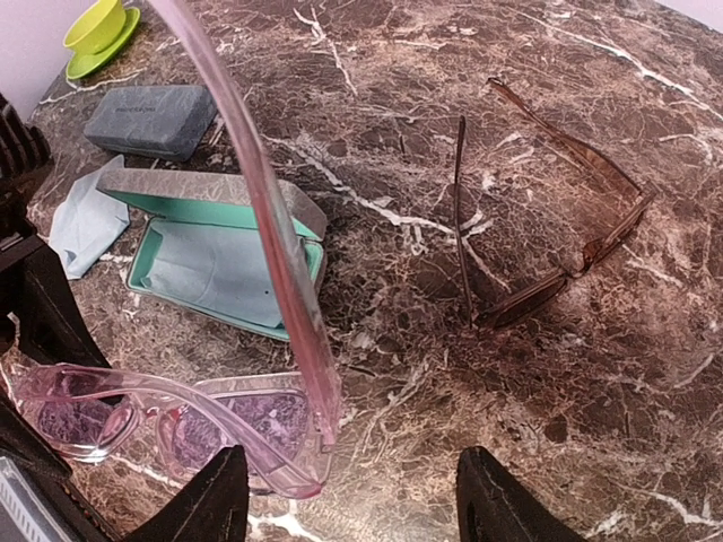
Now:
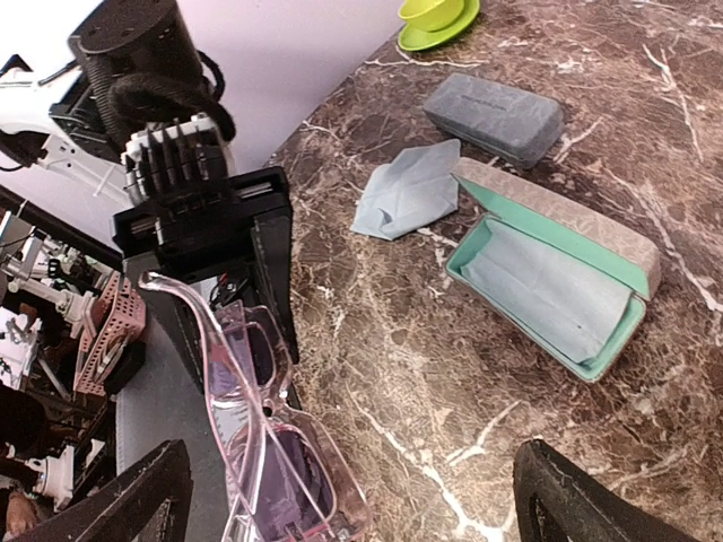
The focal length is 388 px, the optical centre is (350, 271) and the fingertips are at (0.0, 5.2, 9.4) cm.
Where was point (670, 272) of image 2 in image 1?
[342, 206]
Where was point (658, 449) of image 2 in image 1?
[396, 374]
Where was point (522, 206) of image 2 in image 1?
[159, 196]
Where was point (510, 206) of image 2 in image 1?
[153, 201]
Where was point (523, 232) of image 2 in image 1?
[184, 222]
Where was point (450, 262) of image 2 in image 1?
[130, 278]
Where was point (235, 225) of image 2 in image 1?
out of view
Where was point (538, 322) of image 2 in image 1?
[226, 304]
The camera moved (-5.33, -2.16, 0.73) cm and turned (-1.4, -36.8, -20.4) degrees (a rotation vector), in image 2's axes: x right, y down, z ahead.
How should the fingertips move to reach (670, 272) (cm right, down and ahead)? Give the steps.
Match in image 1: (342, 206)
Lens distortion: large, but it mostly cancels out here
Corrected for the turn = (342, 206) rotated by (1.4, 36.8, 20.4) degrees = (657, 233)
Shift in y = 233 − 272 = -39 px
Pixels from centre = 233 − 271 = -38 px
Depth = (focal length × move down − pixels from centre × move ahead) ÷ shift = (388 × (-2.16) − (-38) × 0.73) ÷ (-39) = (-838.08 − (-27.74)) ÷ (-39) = -810.34 ÷ (-39) = 20.8 cm
Right of the camera ≈ 22.4 cm
Down from the camera ≈ 0.1 cm
Offset = (right, down, depth) − fingertips = (22.4, 0.1, 20.8) − (0.0, 5.2, 9.4) = (22.4, -5.1, 11.4) cm
Would closing now pinch that exact spot? no
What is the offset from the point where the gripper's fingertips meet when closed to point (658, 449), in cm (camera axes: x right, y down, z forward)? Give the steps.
Match in image 1: (396, 374)
Lens distortion: too large to triangulate
Depth by eye ≈ 16.9 cm
Right of the camera ≈ 18.9 cm
Down from the camera ≈ 11.0 cm
Offset = (right, down, depth) − fingertips = (18.9, 11.0, 16.9) − (0.0, 5.2, 9.4) = (18.9, 5.8, 7.5) cm
Would closing now pinch that exact spot? no
